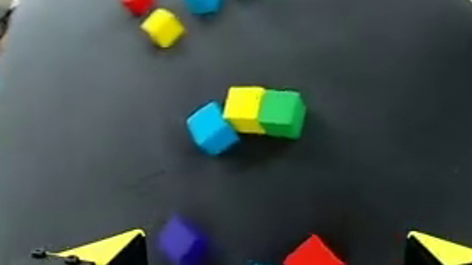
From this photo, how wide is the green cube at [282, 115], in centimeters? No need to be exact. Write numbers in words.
Four centimetres.
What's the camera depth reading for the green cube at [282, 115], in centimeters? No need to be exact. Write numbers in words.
Twenty-eight centimetres.
